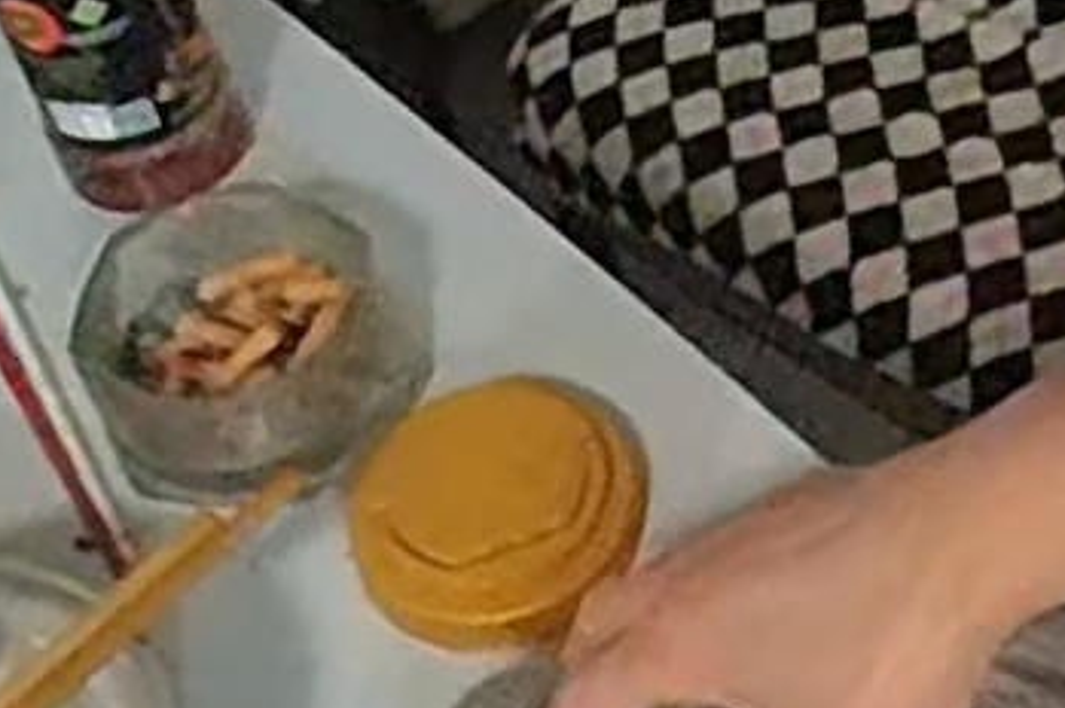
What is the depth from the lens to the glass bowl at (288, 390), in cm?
64.1
